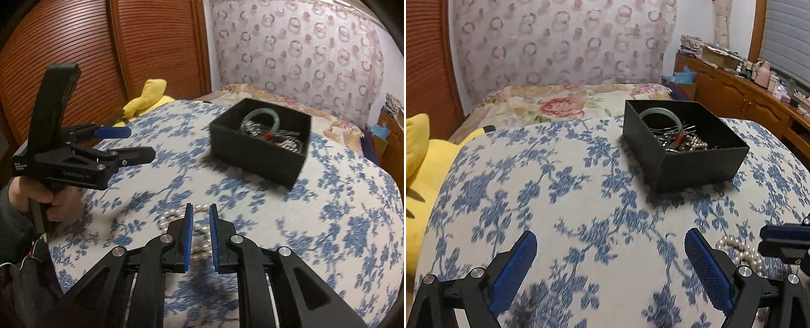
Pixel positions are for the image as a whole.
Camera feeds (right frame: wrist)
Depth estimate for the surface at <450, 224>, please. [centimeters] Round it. About 16 centimeters from the camera.
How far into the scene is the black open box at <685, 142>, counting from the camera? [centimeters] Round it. The black open box at <685, 142> sits about 27 centimeters away.
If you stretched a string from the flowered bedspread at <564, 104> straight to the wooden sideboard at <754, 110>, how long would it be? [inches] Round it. It's about 54 inches.
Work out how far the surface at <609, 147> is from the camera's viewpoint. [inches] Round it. I'd estimate 11 inches.
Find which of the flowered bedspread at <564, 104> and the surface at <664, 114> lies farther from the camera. The flowered bedspread at <564, 104> is further away.
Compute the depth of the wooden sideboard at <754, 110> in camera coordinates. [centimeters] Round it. Somewhere near 115 centimeters.
